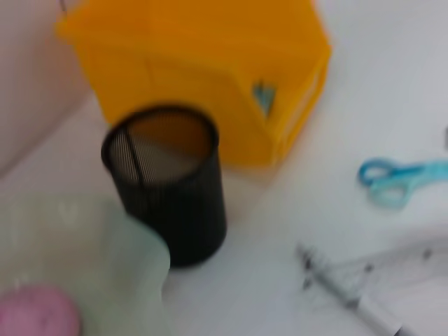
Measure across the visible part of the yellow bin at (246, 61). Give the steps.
Actual span ≈ 23.3 cm
Edge pixels: (90, 83), (323, 83)
Span in pixels = 323 - 90 = 233 px
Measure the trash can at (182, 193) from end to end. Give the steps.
Actual span ≈ 12.9 cm
Edge pixels: (142, 109), (212, 254)
Span in pixels = √((212 - 142)² + (254 - 109)²) = 161 px
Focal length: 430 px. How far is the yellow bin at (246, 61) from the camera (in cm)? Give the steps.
Distance from the camera = focal length × actual span / span in pixels = 430 × 23.3 / 233 = 43.0 cm
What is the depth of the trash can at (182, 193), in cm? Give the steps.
Distance from the camera = focal length × actual span / span in pixels = 430 × 12.9 / 161 = 34.5 cm
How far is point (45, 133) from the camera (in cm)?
47.2
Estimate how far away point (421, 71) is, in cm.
48.3
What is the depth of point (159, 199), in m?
0.285
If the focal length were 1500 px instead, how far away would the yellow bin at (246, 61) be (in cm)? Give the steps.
Distance from the camera = focal length × actual span / span in pixels = 1500 × 23.3 / 233 = 150.0 cm
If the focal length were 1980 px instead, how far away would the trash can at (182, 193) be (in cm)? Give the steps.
Distance from the camera = focal length × actual span / span in pixels = 1980 × 12.9 / 161 = 158.6 cm
